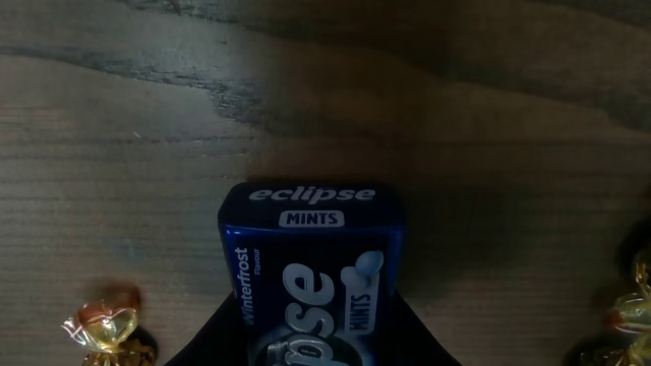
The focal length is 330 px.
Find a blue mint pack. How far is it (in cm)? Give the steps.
Position in the image: (312, 234)
Edges: (230, 273), (397, 273)
Span in the image = 397 - 230 = 167 px
Real span ≈ 3.4 cm
Distance from the camera = focal length · real span / span in the image = 330 · 3.4 / 167 = 6.7 cm
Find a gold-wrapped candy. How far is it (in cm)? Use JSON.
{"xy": [103, 324], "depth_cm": 9.8}
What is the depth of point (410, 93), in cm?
7.7
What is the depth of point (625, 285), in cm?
9.9
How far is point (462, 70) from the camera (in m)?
0.074
